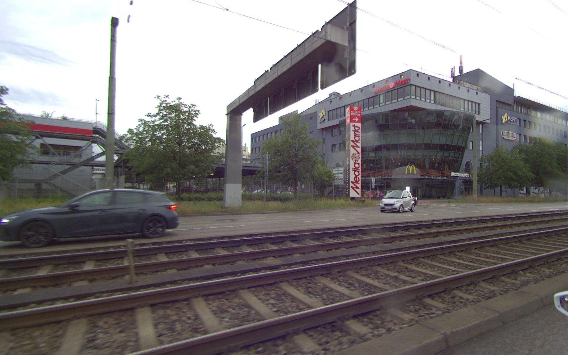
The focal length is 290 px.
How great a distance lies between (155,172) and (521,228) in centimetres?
1887

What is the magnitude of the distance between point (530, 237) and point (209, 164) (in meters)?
17.5

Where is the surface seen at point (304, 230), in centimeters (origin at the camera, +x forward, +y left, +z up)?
(853, -53, -142)

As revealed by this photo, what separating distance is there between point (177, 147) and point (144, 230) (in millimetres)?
10775

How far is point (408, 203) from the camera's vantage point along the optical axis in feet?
68.5

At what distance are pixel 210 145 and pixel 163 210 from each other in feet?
40.8

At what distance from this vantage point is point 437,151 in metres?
53.5

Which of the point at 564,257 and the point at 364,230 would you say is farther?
the point at 364,230

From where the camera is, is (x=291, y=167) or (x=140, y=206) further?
(x=291, y=167)

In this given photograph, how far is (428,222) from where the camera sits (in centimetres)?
1147

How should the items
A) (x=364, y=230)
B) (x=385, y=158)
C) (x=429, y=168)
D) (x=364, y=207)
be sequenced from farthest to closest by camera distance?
1. (x=385, y=158)
2. (x=429, y=168)
3. (x=364, y=207)
4. (x=364, y=230)

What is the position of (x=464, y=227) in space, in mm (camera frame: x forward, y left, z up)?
(9933, -6089, -1578)

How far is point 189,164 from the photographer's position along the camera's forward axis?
62.0 feet

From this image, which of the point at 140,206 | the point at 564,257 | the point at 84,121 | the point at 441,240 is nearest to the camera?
the point at 564,257

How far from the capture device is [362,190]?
49439 mm

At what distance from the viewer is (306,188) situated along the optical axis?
36.2 m

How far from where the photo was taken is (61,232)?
7480mm

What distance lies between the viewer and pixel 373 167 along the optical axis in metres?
47.5

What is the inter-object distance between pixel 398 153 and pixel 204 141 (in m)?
43.3

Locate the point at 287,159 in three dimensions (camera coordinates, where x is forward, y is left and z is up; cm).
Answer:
(2494, -13, 167)

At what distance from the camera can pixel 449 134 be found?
54.4 m

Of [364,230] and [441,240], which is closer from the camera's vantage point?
[441,240]

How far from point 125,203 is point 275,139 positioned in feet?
66.8
